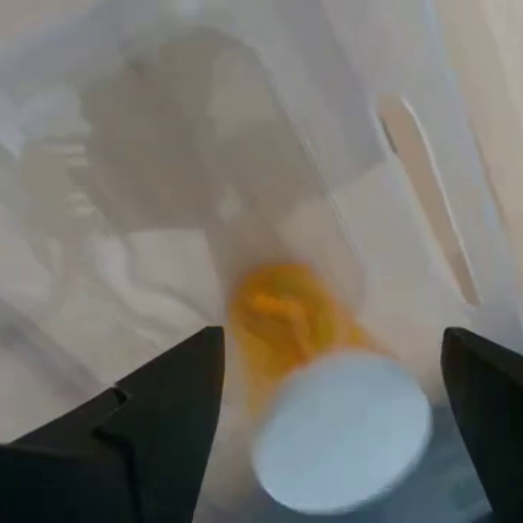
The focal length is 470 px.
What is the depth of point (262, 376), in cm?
17.5
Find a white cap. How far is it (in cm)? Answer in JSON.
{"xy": [345, 430], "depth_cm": 11.2}
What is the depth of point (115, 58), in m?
0.133
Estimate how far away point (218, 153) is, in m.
0.150
